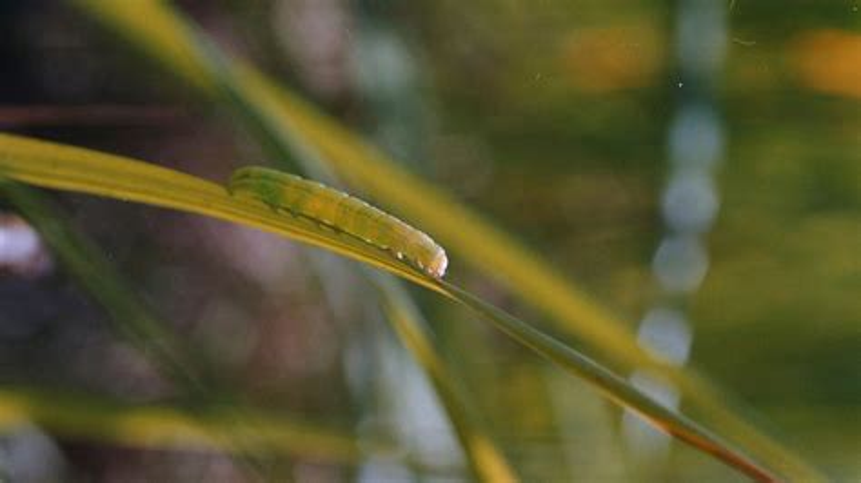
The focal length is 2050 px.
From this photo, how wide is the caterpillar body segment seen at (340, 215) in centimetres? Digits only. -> 0.4
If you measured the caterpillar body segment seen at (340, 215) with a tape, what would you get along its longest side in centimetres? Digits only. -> 2.4
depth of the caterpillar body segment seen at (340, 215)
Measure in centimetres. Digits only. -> 21.3
